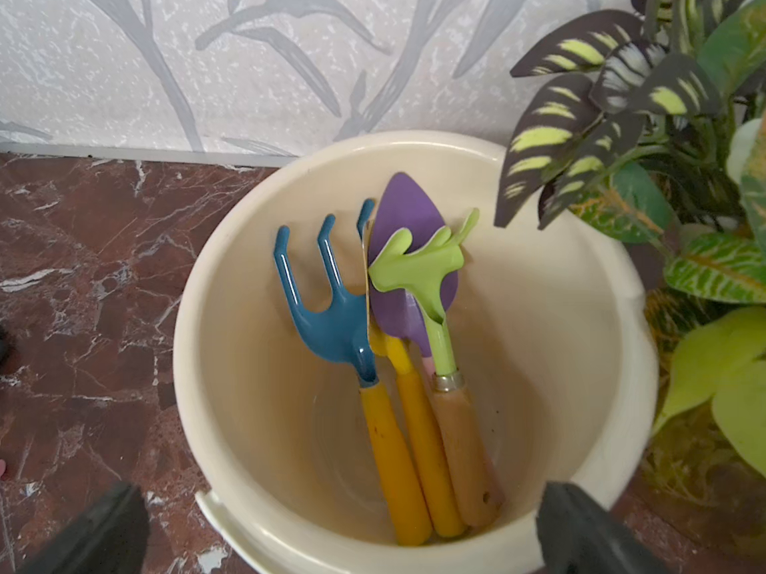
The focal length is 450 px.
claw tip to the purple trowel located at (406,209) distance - 8.1 in
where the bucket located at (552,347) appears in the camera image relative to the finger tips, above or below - above
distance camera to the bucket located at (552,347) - 10.0 in
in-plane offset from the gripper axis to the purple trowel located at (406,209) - 1.6 in to the right, 0.8 in down
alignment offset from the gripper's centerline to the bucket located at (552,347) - 4.7 in to the right, 3.0 in down
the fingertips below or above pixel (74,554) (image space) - above
